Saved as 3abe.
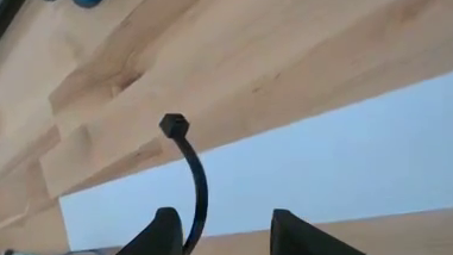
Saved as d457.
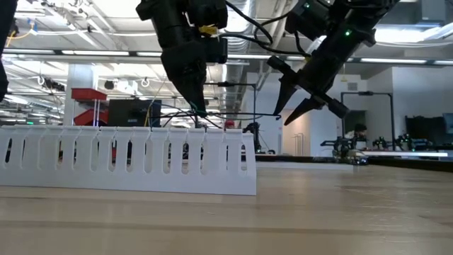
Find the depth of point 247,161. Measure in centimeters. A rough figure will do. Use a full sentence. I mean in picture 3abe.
Point 247,161 has a depth from the camera of 22 centimetres.
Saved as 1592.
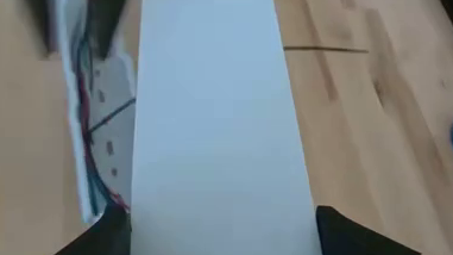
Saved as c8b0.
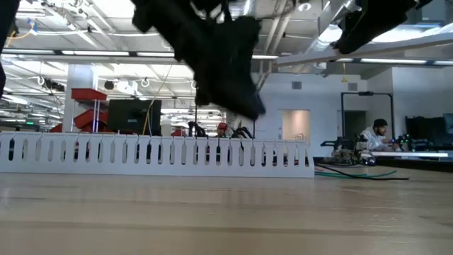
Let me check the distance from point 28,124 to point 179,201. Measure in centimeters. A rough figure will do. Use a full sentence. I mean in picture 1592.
The Euclidean distance from point 28,124 to point 179,201 measures 25 centimetres.
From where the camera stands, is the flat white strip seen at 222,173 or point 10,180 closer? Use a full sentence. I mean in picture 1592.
From the camera's viewpoint, the closer of the flat white strip seen at 222,173 and point 10,180 is the flat white strip seen at 222,173.
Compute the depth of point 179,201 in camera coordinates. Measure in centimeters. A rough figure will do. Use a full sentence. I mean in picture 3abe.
The estimated depth of point 179,201 from the camera is 25 centimetres.
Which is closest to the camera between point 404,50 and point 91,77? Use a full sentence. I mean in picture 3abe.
The nearer to the camera, of point 404,50 and point 91,77, is point 404,50.
